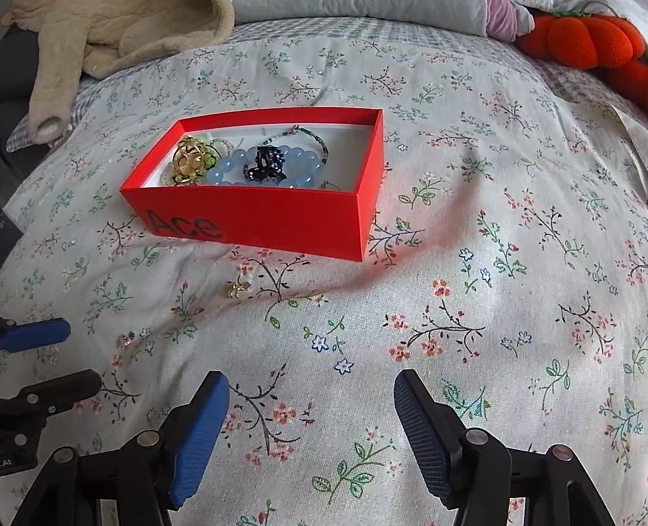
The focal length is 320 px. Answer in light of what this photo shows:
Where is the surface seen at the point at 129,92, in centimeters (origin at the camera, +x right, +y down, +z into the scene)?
(-37.0, -34.6, 46.2)

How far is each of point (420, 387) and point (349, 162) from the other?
143 millimetres

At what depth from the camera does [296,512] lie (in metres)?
0.11

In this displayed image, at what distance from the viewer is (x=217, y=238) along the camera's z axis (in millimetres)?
216

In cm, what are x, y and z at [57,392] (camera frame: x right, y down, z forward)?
(-13.9, 6.3, 10.9)

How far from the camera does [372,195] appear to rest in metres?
0.20

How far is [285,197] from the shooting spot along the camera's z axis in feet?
0.53

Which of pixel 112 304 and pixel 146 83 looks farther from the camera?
pixel 146 83

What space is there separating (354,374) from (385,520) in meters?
0.08

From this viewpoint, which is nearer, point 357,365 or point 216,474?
point 216,474

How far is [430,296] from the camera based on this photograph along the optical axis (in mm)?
171

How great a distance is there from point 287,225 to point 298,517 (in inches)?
6.13

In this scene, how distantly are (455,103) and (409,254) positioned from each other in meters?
0.26

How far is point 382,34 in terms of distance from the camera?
41.1 centimetres

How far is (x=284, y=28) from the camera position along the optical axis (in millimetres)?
472

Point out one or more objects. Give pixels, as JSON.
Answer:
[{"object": "beige blanket", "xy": [117, 18]}, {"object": "blue bead bracelet", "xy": [295, 166]}, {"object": "orange plush pumpkin", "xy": [587, 39]}]

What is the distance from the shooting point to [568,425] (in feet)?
0.40

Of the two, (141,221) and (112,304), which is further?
(141,221)
